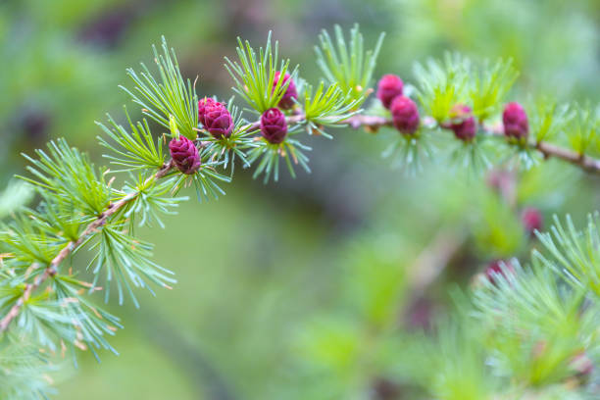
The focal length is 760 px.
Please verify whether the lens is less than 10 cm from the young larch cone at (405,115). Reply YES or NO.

NO

